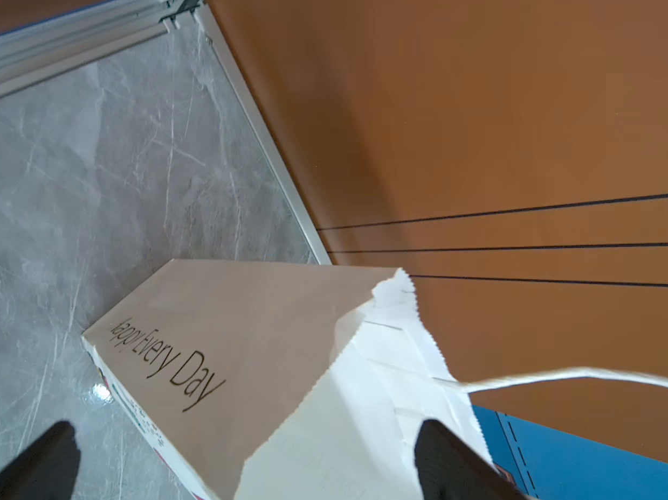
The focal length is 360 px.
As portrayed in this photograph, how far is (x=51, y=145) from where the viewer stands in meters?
0.276

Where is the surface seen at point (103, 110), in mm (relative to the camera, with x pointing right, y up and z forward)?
(-225, 130, 311)

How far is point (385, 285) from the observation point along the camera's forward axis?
0.171 m

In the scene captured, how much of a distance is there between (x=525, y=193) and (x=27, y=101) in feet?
1.463

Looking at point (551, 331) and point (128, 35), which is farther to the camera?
point (551, 331)

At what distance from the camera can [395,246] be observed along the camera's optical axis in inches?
18.89

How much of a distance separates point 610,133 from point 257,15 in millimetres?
332

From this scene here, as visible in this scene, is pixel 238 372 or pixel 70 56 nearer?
pixel 238 372

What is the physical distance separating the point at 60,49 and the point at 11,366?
27.1 centimetres

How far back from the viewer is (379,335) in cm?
20.8

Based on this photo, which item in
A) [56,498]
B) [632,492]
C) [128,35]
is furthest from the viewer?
[632,492]

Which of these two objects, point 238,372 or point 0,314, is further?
point 0,314

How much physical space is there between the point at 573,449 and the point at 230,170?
509 millimetres

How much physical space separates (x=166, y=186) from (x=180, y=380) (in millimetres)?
246

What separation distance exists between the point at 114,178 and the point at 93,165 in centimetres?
2.2

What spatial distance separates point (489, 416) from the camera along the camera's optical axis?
1.839ft

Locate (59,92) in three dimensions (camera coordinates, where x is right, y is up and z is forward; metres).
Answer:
(-0.253, 0.137, 0.282)

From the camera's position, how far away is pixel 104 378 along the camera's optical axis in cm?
29.3

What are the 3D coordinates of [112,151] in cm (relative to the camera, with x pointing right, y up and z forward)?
(-21.8, 9.2, 31.6)

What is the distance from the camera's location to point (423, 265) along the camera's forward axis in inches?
18.58

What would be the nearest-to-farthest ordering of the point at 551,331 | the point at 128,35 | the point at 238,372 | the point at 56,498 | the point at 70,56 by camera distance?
the point at 56,498 → the point at 238,372 → the point at 70,56 → the point at 128,35 → the point at 551,331

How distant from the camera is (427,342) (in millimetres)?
196

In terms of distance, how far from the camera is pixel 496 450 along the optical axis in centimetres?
59.2
